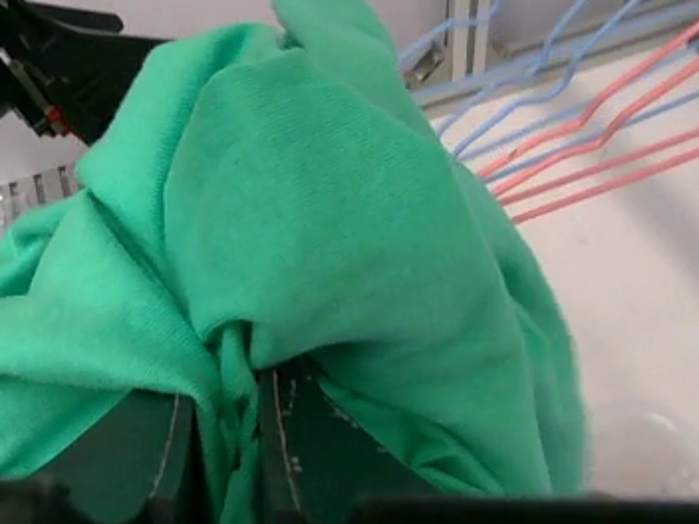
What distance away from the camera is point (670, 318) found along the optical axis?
2.366 feet

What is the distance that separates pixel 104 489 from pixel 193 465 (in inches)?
0.62

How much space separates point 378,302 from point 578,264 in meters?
0.67

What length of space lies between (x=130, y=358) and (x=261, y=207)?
0.03 metres

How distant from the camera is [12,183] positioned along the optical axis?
0.85 metres

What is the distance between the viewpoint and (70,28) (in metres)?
0.40

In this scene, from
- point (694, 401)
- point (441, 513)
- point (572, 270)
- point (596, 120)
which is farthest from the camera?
point (596, 120)

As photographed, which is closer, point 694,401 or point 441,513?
point 441,513

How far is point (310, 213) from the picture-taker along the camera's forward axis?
4.42 inches

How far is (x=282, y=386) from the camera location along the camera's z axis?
0.353 feet

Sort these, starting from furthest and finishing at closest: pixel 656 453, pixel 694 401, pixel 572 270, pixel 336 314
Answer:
1. pixel 572 270
2. pixel 694 401
3. pixel 656 453
4. pixel 336 314

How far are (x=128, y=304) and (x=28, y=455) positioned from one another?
0.086 feet

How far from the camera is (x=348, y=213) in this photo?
11.6cm

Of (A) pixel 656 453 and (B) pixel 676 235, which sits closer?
(A) pixel 656 453

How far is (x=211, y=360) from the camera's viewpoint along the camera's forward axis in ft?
0.36

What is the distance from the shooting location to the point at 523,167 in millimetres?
825

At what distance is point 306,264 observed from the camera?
11.0 cm

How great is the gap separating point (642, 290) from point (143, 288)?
692mm

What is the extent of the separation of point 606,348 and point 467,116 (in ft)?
1.03

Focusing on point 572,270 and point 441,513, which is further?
point 572,270

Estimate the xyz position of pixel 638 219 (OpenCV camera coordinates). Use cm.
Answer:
(27.5, -4.1, 79.0)

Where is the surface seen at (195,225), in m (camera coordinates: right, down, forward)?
(-0.023, -0.005, 0.112)

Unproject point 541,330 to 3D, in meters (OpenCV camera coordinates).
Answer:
(0.038, 0.014, 0.164)
